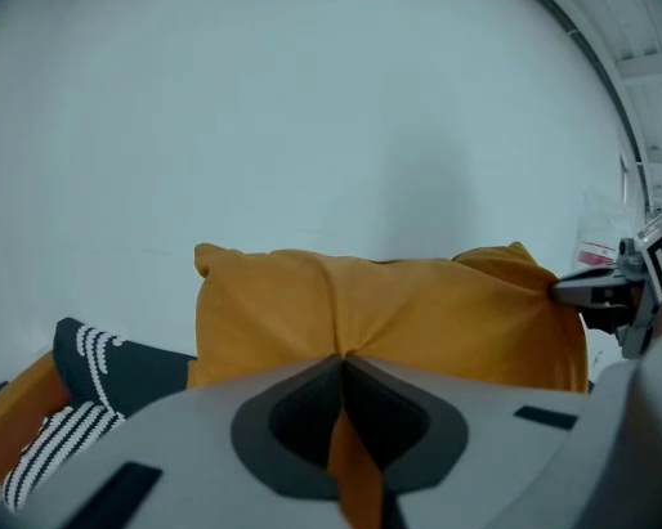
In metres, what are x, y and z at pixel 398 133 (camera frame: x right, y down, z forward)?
(0.151, -0.297, 0.371)

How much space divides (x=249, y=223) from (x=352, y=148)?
0.897ft

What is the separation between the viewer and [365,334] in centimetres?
12.4

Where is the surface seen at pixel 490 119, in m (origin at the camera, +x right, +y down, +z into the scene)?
(0.451, -0.415, 0.370)

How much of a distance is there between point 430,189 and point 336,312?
1.394ft

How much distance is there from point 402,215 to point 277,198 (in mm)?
281

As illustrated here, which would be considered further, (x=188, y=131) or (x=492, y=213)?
(x=492, y=213)

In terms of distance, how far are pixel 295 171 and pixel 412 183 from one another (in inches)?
10.41

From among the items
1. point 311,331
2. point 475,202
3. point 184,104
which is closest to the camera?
point 311,331

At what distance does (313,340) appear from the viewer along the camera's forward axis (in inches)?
4.84

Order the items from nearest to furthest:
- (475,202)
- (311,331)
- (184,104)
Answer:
(311,331)
(184,104)
(475,202)

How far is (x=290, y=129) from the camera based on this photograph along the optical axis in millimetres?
352

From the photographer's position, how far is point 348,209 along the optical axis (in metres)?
0.408

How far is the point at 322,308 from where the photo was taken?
0.425 ft

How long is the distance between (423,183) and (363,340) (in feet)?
1.378

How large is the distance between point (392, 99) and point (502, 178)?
392 millimetres

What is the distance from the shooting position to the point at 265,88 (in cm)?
31.9

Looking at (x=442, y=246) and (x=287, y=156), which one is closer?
(x=287, y=156)

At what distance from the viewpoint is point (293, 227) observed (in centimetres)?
40.8

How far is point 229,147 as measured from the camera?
34.8cm

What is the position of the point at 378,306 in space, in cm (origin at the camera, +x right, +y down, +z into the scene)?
(3.3, 3.0, 13.1)

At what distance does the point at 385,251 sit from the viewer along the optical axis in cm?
44.2
